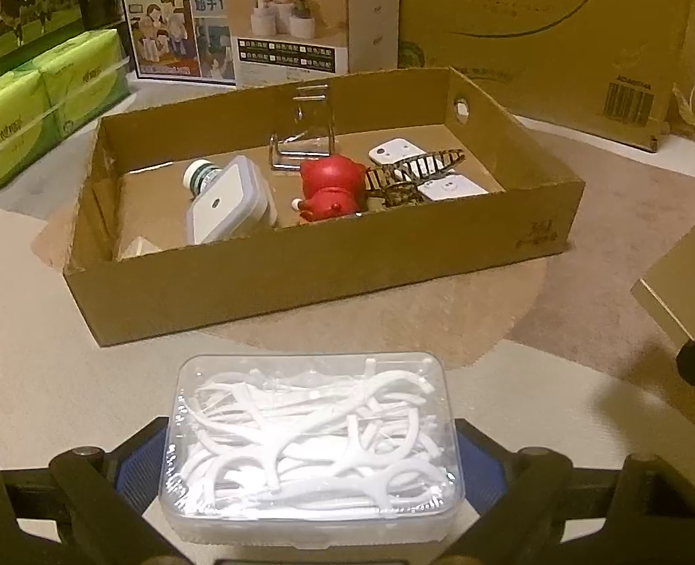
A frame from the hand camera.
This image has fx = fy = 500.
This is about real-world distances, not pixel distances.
(1) Checking: how far is the point at (190, 451) from the point at (176, 282)?
Solution: 6.1in
(2) For this image, is the point at (448, 211) less than 30in away from the camera? (Y/N)
Solution: Y
(3) what depth is the point at (104, 95) at
Solution: 20.4in
(4) How far back from the lens is the point at (302, 207)?
Solution: 13.5in
(5) What's the depth of the point at (190, 451) in this frame?
Solution: 4.8in
(6) How far apart are the point at (448, 211) and the point at (104, 95) in real space, point to point?
Solution: 18.0in
(7) From where this photo was taken, how far away is the point at (276, 433)?
Solution: 5.0in
(8) How much distance separates the camera from the point at (332, 328)?
Solution: 11.6in
